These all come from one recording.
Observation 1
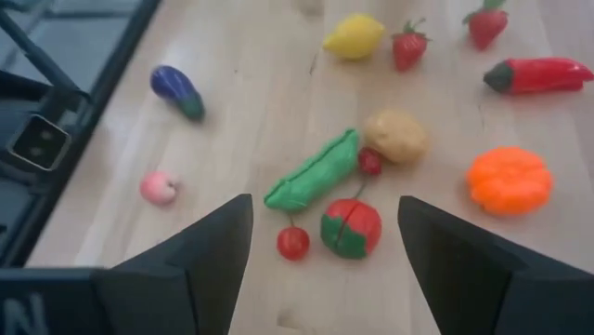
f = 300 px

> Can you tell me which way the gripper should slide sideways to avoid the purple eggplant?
Right
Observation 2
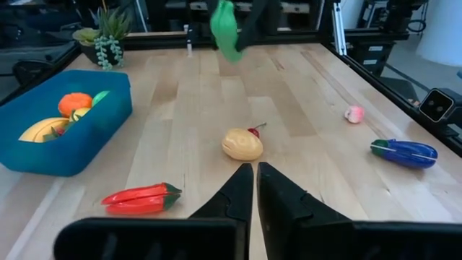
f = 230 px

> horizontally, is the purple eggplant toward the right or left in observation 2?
Right
